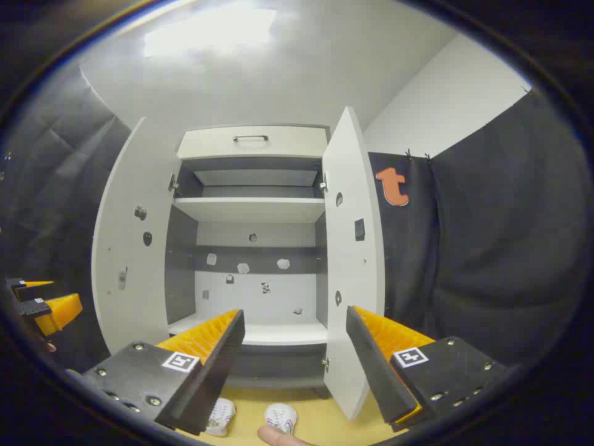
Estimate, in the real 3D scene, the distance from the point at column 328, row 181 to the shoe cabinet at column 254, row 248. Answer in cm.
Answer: About 42.3 centimetres.
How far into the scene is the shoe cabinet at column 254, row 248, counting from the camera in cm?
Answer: I'd estimate 76.3 centimetres.
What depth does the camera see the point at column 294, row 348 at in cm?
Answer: I'd say 61.9 centimetres.
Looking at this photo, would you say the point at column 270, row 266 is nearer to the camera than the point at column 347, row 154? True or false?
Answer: false
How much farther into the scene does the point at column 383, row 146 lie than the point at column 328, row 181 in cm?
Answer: 131.9 centimetres, approximately.
